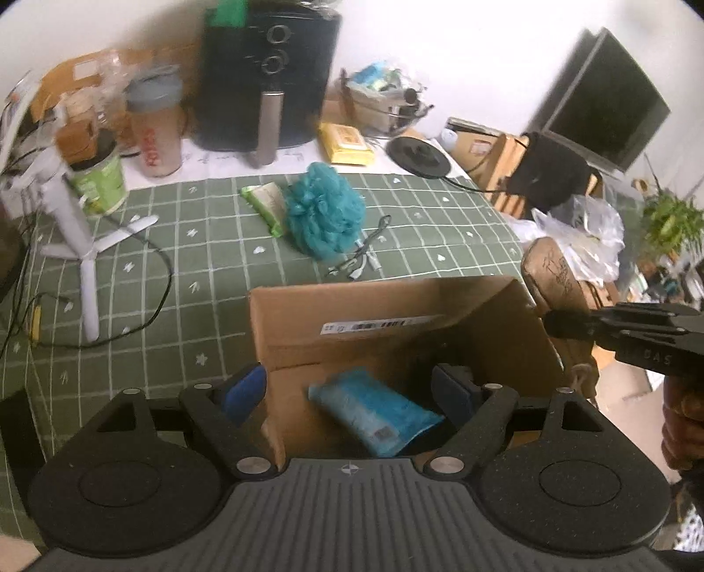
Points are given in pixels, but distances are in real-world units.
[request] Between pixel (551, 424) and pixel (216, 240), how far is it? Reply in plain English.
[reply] My estimate is 17.7 inches.
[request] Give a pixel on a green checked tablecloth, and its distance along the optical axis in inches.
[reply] (198, 247), 16.5 inches
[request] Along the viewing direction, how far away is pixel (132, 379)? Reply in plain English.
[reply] Approximately 11.9 inches.
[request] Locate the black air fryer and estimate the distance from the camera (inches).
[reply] (269, 75), 16.5 inches
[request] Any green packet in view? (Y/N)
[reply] Y
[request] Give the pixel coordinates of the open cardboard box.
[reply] (396, 304)
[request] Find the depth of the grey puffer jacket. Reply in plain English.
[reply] No grey puffer jacket in view, so I can't say.
